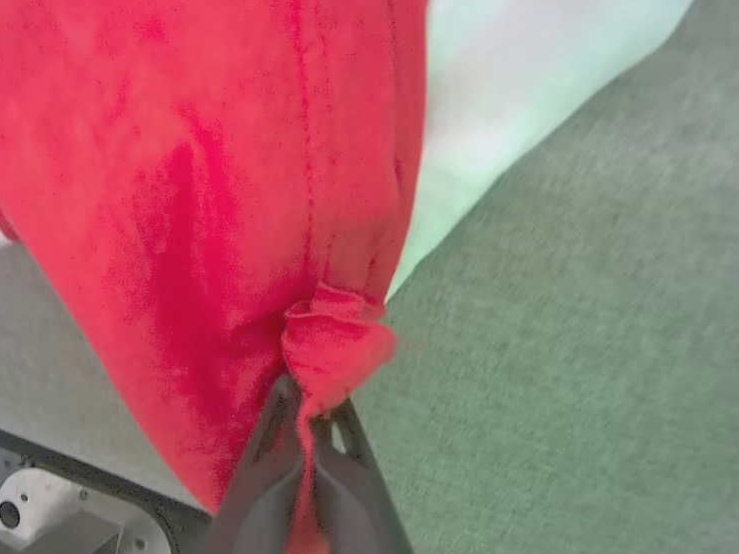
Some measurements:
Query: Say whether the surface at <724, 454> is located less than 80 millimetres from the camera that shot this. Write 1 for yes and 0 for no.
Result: 0
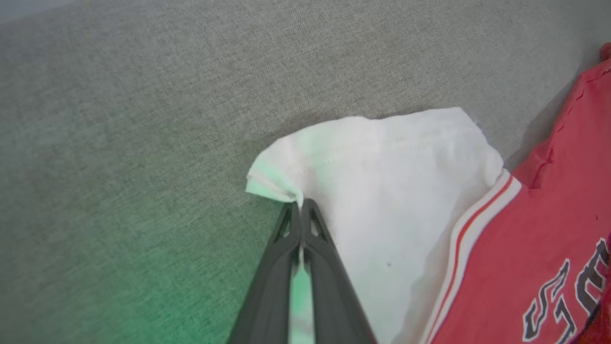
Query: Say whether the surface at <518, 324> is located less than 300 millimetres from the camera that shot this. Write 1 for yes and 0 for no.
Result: 1
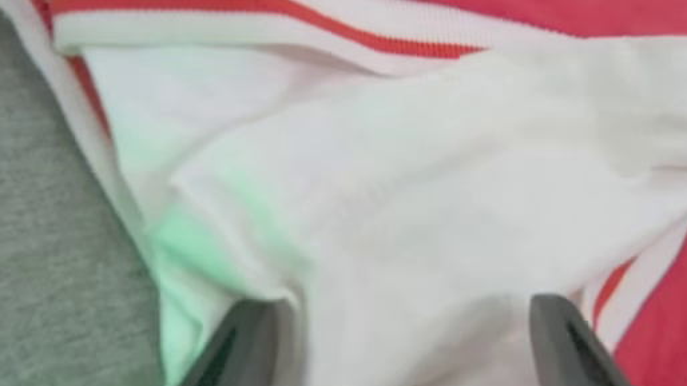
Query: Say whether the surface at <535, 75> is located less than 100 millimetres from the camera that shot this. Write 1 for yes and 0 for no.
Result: 0
